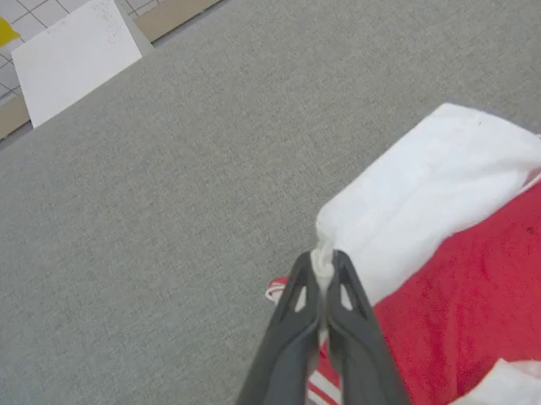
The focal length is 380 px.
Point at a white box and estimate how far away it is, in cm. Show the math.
Location: (66, 61)
Edges: (22, 90), (130, 19)
Span in pixels = √((130 - 22)² + (90 - 19)²) = 129 px
Actual span ≈ 23.5 cm
Distance from the camera = focal length × actual span / span in pixels = 380 × 23.5 / 129 = 69.2 cm
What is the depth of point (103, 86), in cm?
33.6
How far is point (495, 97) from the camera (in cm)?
24.4
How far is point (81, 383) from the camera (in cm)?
25.0
